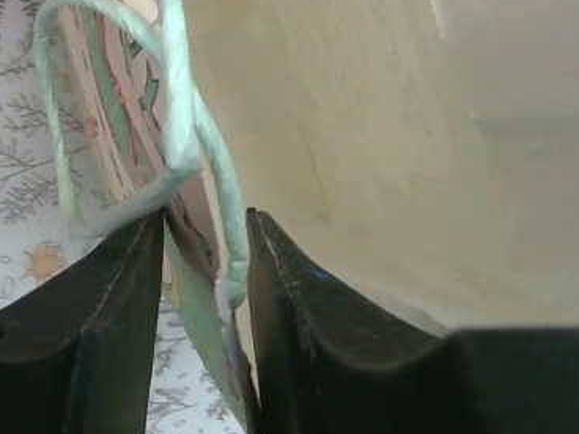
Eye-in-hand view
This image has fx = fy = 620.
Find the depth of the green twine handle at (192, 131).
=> 11cm
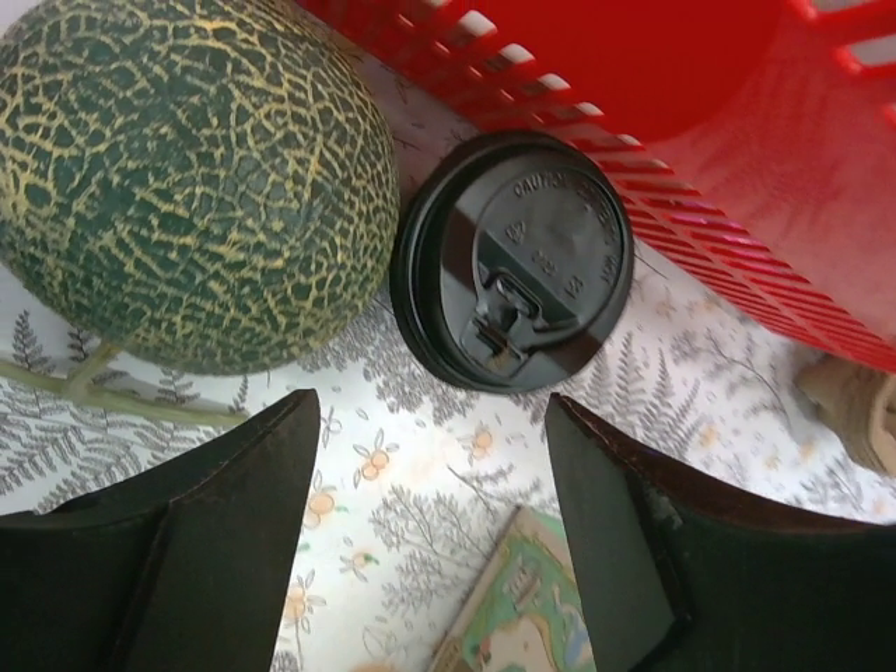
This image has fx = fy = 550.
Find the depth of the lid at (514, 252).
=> 18cm
